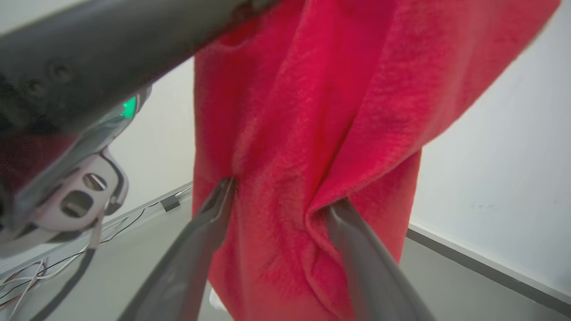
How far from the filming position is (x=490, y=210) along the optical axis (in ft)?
1.58

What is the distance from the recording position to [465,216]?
0.53m

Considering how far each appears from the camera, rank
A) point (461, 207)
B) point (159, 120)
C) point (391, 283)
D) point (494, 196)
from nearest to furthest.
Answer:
point (391, 283), point (494, 196), point (461, 207), point (159, 120)

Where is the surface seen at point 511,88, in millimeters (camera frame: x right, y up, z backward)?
(427, 162, -376)

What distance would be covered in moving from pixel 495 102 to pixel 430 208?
30.0 centimetres

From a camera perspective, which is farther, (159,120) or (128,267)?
(159,120)

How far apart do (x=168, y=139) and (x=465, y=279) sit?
3.378 ft

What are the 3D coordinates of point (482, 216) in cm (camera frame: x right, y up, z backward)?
(48.1, -9.9, -49.9)

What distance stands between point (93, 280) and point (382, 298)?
2.607ft

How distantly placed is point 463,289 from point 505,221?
23.2 centimetres

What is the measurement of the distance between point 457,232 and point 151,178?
3.212 feet

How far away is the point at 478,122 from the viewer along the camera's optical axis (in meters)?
0.43

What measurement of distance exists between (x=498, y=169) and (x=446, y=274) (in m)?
0.35

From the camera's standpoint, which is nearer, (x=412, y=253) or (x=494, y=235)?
(x=494, y=235)

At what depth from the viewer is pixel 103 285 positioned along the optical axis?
1.856 feet

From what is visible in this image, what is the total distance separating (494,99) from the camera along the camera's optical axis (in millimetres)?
401

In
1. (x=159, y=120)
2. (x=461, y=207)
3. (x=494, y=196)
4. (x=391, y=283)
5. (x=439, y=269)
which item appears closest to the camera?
(x=391, y=283)

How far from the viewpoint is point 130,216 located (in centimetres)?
79.5

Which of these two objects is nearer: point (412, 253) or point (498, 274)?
point (498, 274)

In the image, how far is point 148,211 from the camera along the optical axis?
2.689 ft

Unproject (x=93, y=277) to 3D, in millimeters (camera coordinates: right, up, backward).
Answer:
(-526, -281, -574)

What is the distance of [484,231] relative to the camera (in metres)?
0.51

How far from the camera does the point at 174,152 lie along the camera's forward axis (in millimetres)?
786
